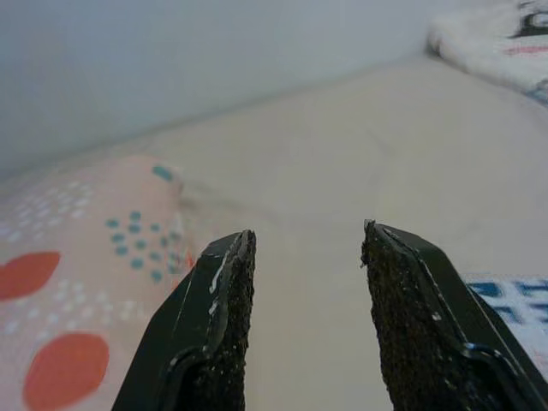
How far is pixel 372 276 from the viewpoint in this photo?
106 millimetres

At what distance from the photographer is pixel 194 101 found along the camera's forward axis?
861 mm

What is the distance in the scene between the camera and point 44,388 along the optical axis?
0.258 meters

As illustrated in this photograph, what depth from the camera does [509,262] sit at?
0.440 meters

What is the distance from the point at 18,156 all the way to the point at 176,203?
1.880 ft

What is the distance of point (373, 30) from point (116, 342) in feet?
2.981

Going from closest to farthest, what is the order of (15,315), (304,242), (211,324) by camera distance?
1. (211,324)
2. (15,315)
3. (304,242)

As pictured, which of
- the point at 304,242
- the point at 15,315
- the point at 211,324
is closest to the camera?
the point at 211,324

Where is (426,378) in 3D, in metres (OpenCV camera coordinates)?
(0.029, 0.033, 0.067)

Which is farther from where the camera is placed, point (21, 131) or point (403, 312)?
point (21, 131)

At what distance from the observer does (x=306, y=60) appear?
34.71 inches

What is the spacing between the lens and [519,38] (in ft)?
2.791

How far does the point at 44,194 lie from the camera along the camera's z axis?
1.423ft

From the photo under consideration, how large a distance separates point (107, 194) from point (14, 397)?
237 mm

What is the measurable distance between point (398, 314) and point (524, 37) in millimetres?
1063

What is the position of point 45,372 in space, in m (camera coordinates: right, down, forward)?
(-0.176, 0.126, 0.265)

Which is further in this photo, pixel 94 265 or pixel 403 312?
pixel 94 265

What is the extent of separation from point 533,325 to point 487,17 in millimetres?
887

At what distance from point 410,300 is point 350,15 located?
936 millimetres

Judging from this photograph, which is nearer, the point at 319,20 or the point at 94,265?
the point at 94,265

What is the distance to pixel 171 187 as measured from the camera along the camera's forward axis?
0.534 m

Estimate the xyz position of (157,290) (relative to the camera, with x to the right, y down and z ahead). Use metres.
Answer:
(-0.122, 0.086, 0.357)

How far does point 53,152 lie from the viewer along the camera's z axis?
0.839m
